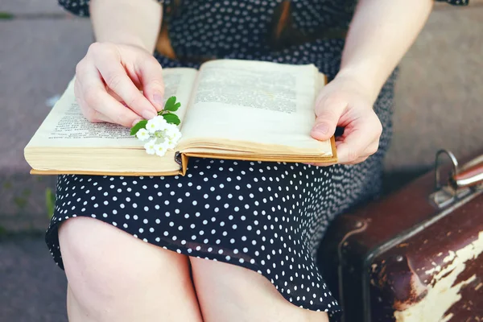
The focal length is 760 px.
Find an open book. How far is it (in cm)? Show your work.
Pixel: (205, 125)
Edge pixels: (24, 151), (314, 101)
Span in the image = √((314 - 24)² + (151 - 101)²) = 294 px
Physical span ≈ 24.5 cm
Distance = focal length × physical span / span in the image = 760 × 24.5 / 294 = 63.3 cm
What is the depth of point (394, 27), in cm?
73.9
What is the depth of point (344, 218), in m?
0.798
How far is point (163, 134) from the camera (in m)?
0.612
